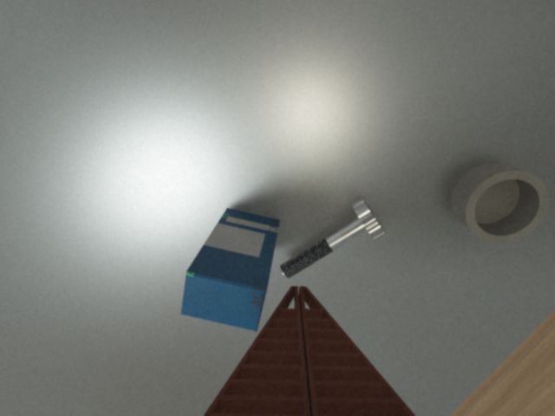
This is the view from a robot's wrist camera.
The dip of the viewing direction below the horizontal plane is 69°.
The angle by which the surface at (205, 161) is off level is 0°.
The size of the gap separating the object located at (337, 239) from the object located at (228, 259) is 0.7 cm.
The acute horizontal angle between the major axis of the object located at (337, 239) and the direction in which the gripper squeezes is 38°.
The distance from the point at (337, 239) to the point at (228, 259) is 6.7 cm.
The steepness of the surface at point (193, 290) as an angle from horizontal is 0°.
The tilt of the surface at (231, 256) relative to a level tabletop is 90°.
